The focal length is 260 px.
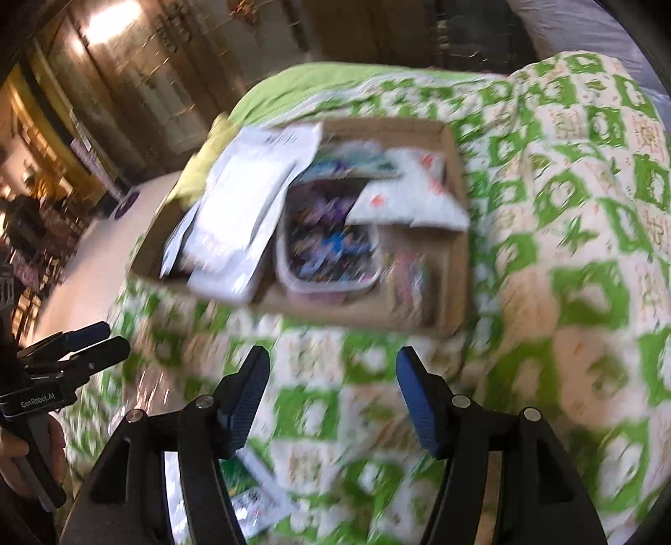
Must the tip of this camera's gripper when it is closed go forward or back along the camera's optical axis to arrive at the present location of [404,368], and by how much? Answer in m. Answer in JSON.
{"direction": "back", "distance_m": 0.028}

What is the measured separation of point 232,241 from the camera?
0.607ft

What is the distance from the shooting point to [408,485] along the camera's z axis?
0.352ft

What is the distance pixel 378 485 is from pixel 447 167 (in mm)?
229

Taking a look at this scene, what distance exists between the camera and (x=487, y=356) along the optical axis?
12.8 cm

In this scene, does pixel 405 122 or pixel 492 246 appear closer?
pixel 492 246

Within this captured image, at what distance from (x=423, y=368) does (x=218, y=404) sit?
7.6 cm

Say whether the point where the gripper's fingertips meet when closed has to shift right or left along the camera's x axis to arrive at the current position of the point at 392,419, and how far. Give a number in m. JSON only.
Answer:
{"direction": "right", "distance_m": 0.035}

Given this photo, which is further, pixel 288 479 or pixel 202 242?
pixel 202 242

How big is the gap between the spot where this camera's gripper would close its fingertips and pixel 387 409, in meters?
0.054

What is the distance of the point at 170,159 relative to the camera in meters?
1.439

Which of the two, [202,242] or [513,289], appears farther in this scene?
[202,242]

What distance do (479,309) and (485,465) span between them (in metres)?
0.126

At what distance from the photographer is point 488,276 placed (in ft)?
0.527

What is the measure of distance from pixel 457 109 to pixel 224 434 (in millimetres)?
301

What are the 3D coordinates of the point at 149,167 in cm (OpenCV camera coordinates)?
(-148.8, -93.2, 155.4)

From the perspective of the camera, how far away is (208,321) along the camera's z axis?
0.207 m

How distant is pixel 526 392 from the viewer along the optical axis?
0.078 m

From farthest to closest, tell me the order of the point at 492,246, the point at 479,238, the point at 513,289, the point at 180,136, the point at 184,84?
the point at 180,136
the point at 184,84
the point at 479,238
the point at 492,246
the point at 513,289

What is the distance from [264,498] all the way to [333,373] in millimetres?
103

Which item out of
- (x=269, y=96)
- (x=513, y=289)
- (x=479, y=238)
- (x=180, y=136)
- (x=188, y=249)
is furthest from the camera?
(x=180, y=136)

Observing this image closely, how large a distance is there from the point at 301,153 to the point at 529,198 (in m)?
0.173

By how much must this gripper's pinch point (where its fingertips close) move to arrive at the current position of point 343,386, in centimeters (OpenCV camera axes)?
(0.6, 3.0, 2.7)

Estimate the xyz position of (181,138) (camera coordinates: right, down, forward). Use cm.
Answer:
(-96.7, -92.1, 125.3)

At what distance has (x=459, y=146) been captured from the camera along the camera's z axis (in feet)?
0.685

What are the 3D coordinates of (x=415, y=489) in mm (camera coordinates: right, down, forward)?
(46, 114, 103)

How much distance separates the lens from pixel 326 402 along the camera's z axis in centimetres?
15.4
